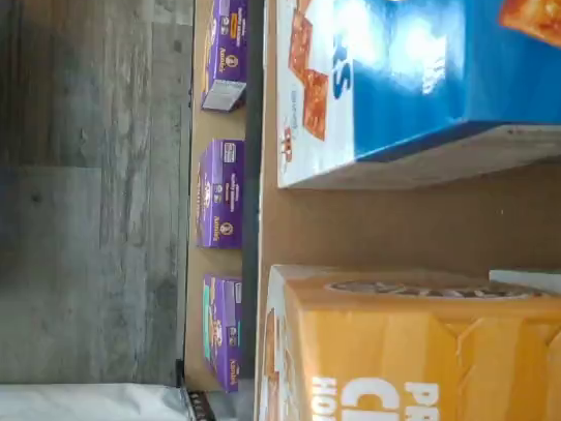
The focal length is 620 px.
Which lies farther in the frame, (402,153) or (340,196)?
(340,196)

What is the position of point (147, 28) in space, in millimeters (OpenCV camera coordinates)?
(-219, -300, 1043)

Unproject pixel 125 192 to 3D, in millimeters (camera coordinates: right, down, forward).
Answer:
(-250, -28, 1023)

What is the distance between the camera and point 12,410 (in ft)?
3.048

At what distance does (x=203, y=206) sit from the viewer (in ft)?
2.804

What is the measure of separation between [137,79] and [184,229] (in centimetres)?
25.7

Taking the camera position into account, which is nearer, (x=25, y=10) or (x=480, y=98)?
(x=480, y=98)

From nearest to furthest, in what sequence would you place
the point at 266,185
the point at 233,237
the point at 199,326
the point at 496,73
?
the point at 496,73 → the point at 266,185 → the point at 233,237 → the point at 199,326

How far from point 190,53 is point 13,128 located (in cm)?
30.4

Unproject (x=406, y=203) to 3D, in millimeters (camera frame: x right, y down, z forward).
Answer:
(72, -4, 354)

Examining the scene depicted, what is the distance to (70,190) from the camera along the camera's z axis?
3.299 ft

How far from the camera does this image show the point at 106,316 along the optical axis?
100.7cm

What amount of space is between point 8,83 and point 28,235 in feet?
0.782

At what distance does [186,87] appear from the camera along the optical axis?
1053 mm

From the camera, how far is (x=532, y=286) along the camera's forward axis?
316 mm

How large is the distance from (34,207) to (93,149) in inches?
4.99

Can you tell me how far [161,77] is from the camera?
104.4 centimetres

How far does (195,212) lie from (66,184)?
0.706 ft

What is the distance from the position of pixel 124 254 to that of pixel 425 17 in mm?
913

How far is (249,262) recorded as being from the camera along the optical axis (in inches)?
14.89

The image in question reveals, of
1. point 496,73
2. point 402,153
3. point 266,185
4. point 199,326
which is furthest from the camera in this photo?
point 199,326

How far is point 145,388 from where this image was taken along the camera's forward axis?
980 millimetres

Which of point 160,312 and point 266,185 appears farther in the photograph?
point 160,312
